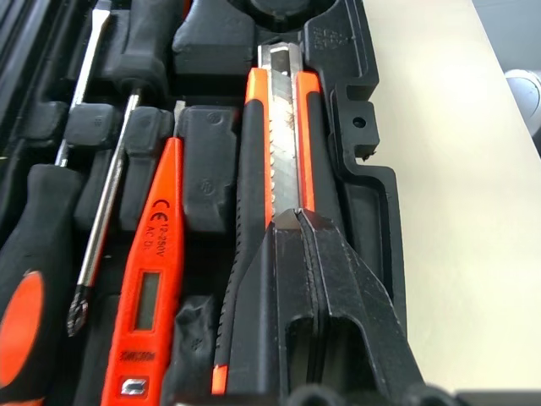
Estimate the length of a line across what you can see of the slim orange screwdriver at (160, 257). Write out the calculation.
Real span ≈ 1.7 cm
Edge pixels: (130, 252), (182, 261)
Apparent span = sqrt((182 - 130)^2 + (261 - 252)^2) = 53 px
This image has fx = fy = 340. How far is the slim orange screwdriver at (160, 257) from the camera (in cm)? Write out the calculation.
Distance = focal length * real span / apparent span = 340 * 1.7 / 53 = 10.9 cm
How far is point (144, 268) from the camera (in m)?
0.104
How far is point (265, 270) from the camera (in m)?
0.068
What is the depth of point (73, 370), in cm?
10.0
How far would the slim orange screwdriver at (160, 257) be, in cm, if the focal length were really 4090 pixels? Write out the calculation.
Distance = focal length * real span / apparent span = 4090 * 1.7 / 53 = 131.2 cm
